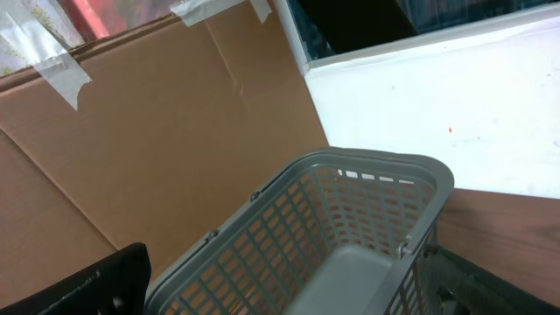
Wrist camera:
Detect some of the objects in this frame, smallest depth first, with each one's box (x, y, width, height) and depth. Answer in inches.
brown cardboard sheet: [0, 131, 115, 177], 16.3 in
brown cardboard sheet: [0, 2, 327, 275], 21.5 in
brown cardboard sheet: [438, 190, 122, 116], 21.6 in

